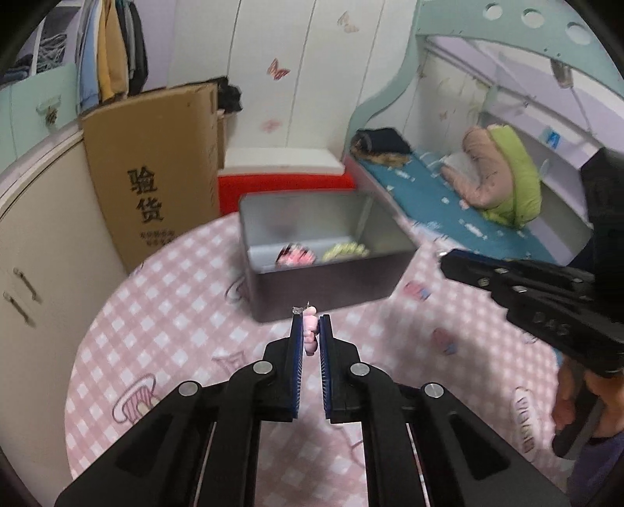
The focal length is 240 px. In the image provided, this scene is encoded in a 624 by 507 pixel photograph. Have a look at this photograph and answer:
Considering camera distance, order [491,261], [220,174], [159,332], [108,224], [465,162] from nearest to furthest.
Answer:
[491,261]
[159,332]
[108,224]
[220,174]
[465,162]

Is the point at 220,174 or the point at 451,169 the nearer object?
the point at 220,174

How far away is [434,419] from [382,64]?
1.679 m

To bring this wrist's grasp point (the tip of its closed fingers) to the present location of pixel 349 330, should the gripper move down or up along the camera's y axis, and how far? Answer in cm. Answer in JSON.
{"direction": "down", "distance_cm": 2.6}

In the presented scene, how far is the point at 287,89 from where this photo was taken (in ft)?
3.702

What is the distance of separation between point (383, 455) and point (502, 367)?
0.829ft

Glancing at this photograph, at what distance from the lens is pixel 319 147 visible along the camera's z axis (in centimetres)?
145.4

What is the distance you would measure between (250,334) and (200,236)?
0.140 m

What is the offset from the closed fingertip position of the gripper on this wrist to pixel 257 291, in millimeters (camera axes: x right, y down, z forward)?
(-39, -13, 37)

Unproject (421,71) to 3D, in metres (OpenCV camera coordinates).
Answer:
(0.724, -1.277, 1.125)

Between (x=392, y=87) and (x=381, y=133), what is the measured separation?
1.191ft

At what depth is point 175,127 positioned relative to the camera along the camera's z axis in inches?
21.15

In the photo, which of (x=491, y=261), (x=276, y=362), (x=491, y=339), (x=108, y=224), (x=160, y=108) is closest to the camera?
(x=276, y=362)

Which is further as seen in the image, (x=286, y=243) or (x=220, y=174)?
(x=220, y=174)

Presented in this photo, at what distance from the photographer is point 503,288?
0.337ft

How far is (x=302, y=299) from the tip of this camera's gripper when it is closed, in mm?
61

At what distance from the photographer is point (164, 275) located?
21.4 cm

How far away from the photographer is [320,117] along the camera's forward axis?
130.5cm

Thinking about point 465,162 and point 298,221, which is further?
point 465,162

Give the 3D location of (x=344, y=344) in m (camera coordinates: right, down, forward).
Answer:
(0.013, 0.034, 0.096)

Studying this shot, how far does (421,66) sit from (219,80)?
4.222ft

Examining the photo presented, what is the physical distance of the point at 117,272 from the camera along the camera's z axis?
0.785m

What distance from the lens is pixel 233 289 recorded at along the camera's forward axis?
21.9 centimetres

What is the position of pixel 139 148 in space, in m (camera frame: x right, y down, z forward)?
(-0.537, -0.349, 0.537)

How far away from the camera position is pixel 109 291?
2.342 feet

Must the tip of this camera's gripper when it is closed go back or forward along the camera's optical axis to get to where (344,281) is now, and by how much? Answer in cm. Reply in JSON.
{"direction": "forward", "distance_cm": 5.9}

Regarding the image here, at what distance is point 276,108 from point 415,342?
4.673 feet
